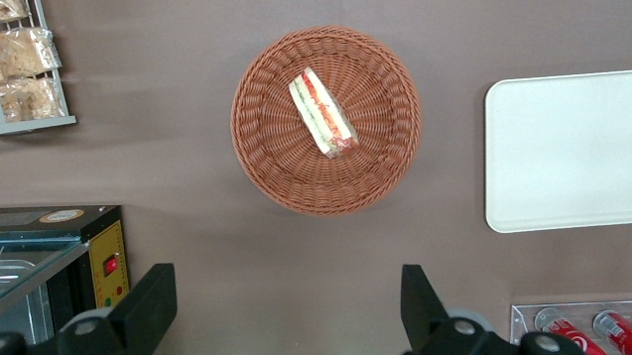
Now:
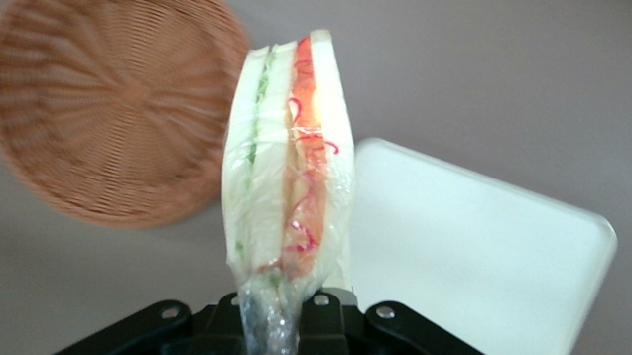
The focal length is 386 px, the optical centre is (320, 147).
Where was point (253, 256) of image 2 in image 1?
moved
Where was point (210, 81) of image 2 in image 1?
[370, 91]
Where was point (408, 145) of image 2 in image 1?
[521, 75]
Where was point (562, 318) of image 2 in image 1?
out of view
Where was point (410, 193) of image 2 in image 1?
[536, 109]
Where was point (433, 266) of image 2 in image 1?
[572, 153]
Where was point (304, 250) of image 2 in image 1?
moved
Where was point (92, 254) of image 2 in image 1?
[335, 238]
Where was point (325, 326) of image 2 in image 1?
on the gripper
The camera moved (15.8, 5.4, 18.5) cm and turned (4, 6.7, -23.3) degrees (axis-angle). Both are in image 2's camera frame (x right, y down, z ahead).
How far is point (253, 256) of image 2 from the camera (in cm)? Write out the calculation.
Match in image 1: it moved, so can't triangulate
Estimated depth ≈ 12.2 cm
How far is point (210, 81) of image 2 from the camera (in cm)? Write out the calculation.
Match in image 1: (370, 91)
Lens distortion: small
Corrected for the turn = (370, 91) rotated by (-4, -6.7, 23.3) degrees = (338, 133)
Shift in x = 338 - 210 = 128 px
Pixels from centre = 338 - 320 = 18 px
Depth = (focal length · move right - pixels from centre · move ahead) / shift = (386 · 15.8 - 18 · 18.5) / 128 = (6098.8 - 333) / 128 = 5765.8 / 128 = 45.0 cm
